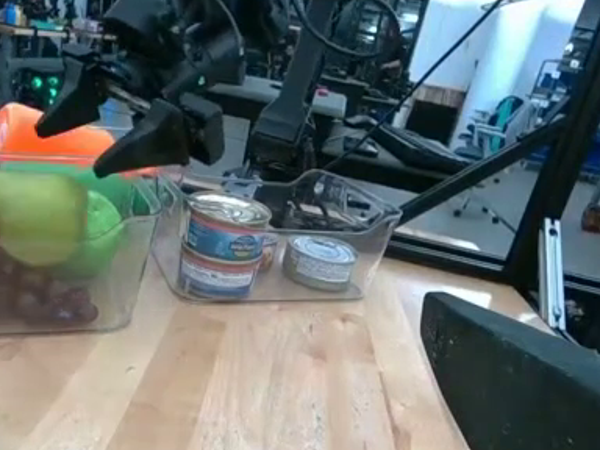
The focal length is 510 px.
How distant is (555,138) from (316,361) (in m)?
0.464

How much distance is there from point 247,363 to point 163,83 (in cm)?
24.4

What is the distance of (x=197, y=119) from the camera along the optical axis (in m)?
0.389

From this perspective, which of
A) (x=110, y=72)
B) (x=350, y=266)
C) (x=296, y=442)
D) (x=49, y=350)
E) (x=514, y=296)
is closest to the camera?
(x=49, y=350)

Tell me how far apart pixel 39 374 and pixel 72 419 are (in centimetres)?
1.3

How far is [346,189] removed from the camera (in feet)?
2.186

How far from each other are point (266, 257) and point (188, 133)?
0.550 ft

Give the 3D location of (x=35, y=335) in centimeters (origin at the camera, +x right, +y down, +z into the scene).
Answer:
(-20.7, 8.7, 37.1)

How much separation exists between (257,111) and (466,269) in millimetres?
574

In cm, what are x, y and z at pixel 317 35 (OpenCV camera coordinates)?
(2.2, -25.1, 67.6)

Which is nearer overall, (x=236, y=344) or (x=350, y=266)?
(x=236, y=344)

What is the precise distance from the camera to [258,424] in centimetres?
35.2

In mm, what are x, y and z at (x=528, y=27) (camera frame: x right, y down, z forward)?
(1676, -1468, 3993)

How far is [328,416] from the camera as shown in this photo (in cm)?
38.1

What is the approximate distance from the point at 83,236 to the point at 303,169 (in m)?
0.419

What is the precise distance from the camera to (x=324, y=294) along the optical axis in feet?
1.845

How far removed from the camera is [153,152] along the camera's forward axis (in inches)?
15.47

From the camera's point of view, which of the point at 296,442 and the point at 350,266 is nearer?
the point at 296,442

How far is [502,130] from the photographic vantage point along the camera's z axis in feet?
13.564

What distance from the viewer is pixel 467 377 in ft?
0.310

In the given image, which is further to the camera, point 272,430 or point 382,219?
point 382,219

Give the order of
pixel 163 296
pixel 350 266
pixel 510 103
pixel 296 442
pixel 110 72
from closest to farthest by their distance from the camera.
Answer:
pixel 296 442, pixel 110 72, pixel 163 296, pixel 350 266, pixel 510 103

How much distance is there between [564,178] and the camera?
0.710 m
